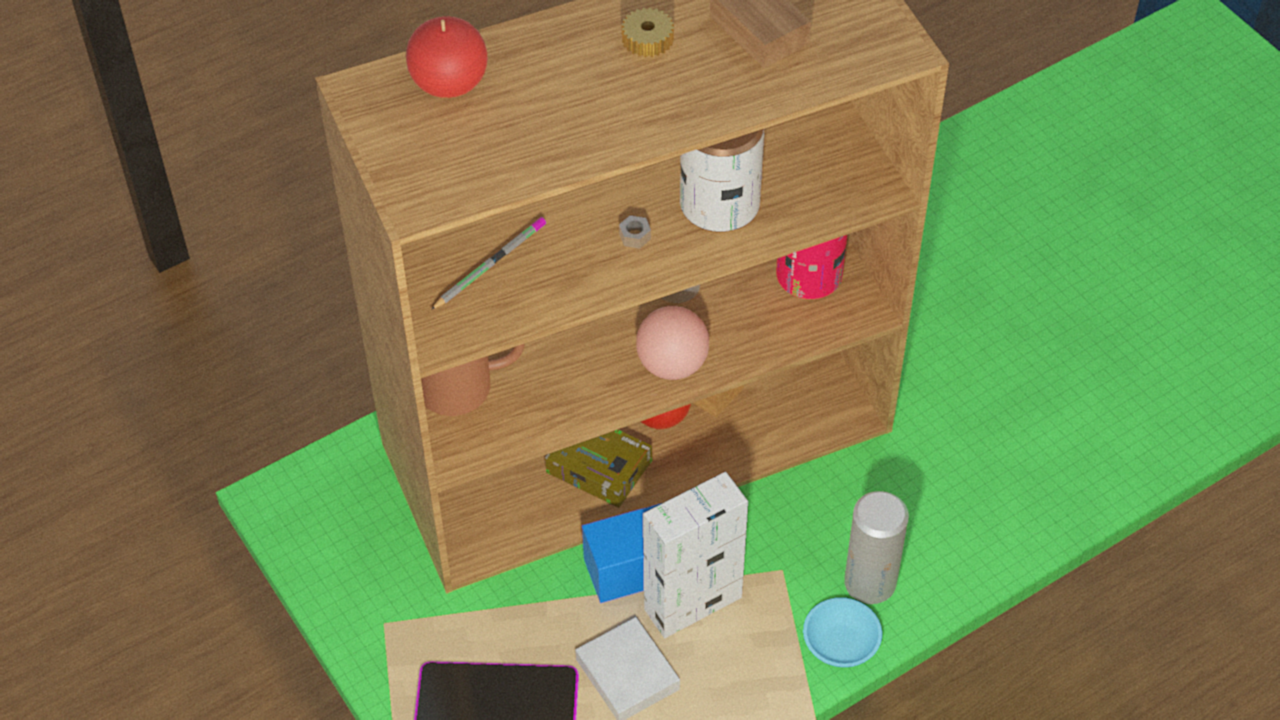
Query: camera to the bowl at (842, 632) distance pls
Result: 2.11 m from the camera.
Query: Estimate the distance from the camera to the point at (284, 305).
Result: It's 3.53 m away.
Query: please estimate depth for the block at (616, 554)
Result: It's 2.10 m away.
